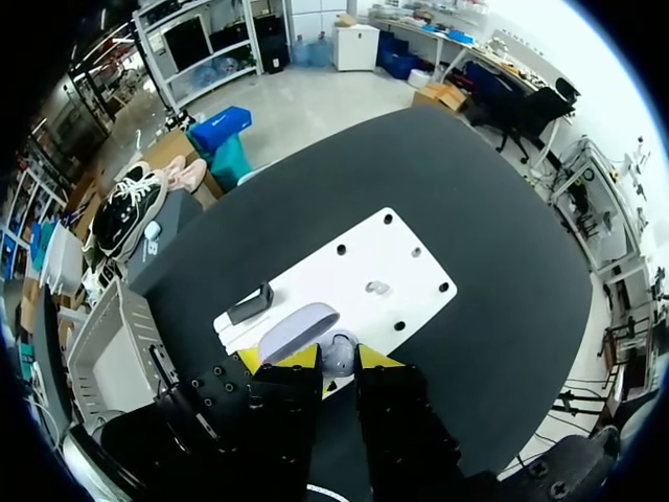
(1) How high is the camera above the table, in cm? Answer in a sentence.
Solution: The camera is at 27.6 cm.
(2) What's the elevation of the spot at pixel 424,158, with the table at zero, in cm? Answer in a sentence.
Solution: Its height is 0.0 cm.
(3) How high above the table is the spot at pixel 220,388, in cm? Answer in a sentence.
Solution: It's 15.4 cm up.
